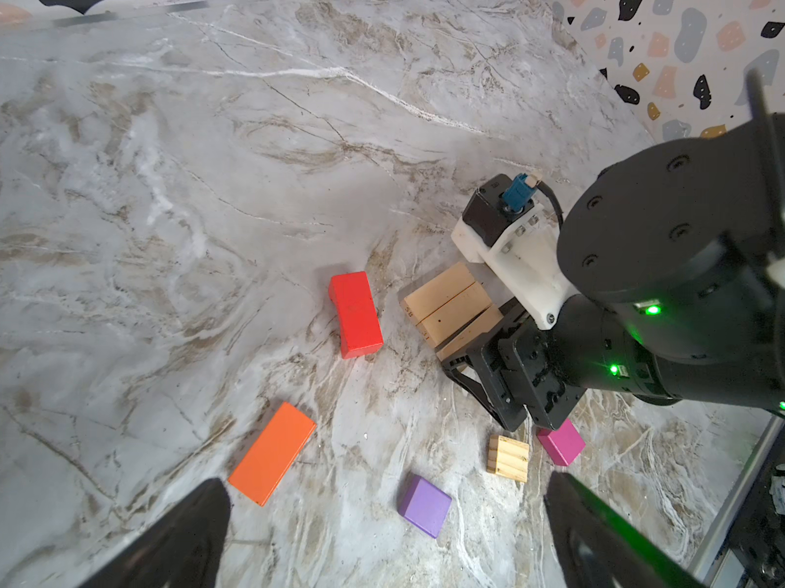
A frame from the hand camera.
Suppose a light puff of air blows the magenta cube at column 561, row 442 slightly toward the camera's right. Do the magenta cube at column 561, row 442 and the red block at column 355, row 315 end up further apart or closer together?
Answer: further apart
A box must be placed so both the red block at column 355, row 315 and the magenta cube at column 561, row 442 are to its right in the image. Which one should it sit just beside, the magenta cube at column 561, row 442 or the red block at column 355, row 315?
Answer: the red block
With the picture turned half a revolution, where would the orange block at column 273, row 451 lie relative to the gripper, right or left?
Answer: right
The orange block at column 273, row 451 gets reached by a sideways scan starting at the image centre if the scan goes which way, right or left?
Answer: left
